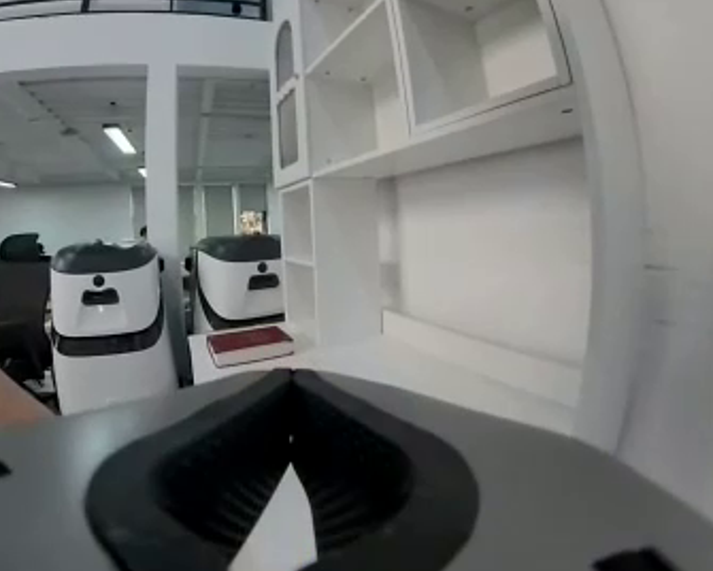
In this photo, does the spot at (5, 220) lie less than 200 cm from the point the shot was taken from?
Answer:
No
